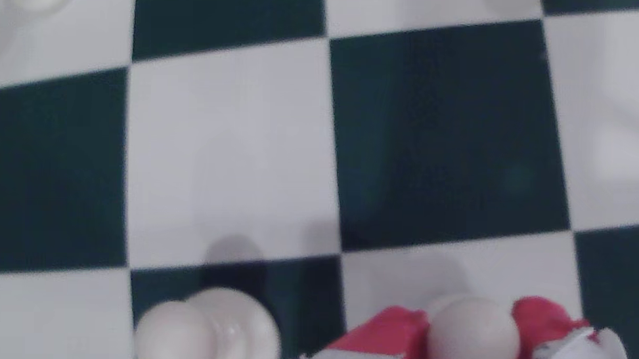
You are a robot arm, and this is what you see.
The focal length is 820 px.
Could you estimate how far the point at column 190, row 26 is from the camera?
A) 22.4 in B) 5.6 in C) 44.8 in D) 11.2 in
B
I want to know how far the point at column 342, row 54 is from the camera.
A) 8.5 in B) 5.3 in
B
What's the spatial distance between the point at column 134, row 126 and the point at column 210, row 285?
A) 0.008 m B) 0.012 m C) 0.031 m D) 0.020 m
C
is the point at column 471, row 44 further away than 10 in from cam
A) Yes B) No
B
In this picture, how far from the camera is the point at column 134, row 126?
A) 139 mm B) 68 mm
A
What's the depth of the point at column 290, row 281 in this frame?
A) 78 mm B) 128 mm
B
